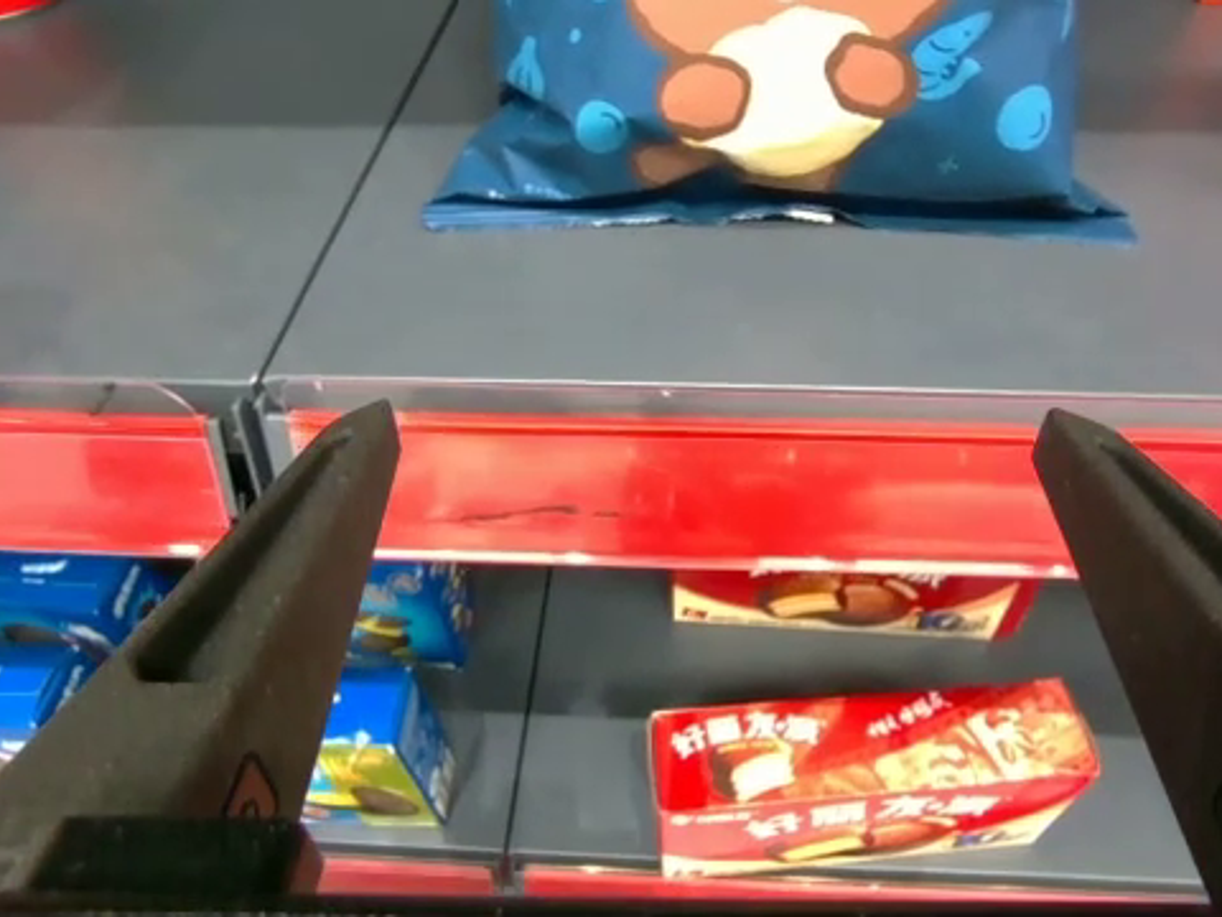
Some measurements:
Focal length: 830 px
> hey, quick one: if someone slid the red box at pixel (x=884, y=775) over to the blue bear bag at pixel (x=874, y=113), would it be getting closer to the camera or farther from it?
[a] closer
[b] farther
[a] closer
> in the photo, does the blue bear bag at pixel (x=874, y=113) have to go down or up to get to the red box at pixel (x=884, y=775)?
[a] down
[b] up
[a] down
